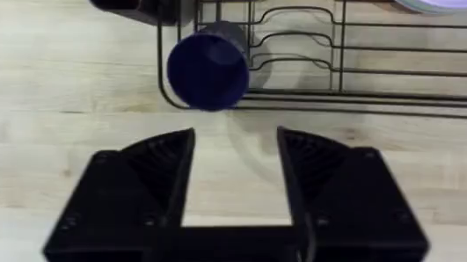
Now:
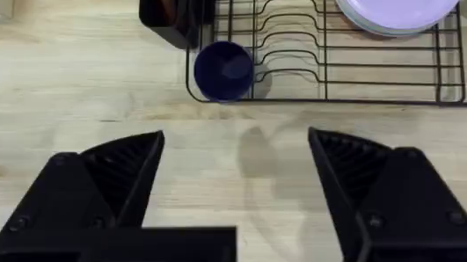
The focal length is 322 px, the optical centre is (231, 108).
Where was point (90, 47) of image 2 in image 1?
[39, 16]
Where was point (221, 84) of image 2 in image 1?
[206, 78]
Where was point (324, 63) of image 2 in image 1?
[341, 46]
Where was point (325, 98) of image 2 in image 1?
[338, 91]
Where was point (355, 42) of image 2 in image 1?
[383, 18]
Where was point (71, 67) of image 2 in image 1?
[19, 43]
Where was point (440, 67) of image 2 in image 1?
out of view
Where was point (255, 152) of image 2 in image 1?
[249, 153]
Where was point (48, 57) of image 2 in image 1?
out of view
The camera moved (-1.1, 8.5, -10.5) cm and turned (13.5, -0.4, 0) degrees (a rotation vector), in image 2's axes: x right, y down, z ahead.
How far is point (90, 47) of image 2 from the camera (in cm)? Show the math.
Match in image 1: (39, 16)
Lens distortion: small
Corrected for the turn = (39, 16) rotated by (-13.5, 0.4, 0) degrees = (49, 94)
Shift in y = 94 - 47 = 47 px
Pixels from centre = 94 - 108 = -14 px
Depth = (focal length * move down - pixels from centre * move ahead) / shift = (322 * 8.5 - (-14) * (-10.5)) / 47 = (2737 - 147) / 47 = 2590 / 47 = 55.1 cm
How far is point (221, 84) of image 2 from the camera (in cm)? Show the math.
Match in image 1: (206, 78)
Lens distortion: small
Corrected for the turn = (206, 78) rotated by (-13.5, 0.4, 0) degrees = (208, 154)
Shift in y = 154 - 84 = 70 px
Pixels from centre = 154 - 108 = 46 px
Depth = (focal length * move down - pixels from centre * move ahead) / shift = (322 * 8.5 - 46 * (-10.5)) / 70 = (2737 - (-483)) / 70 = 3220 / 70 = 46.0 cm
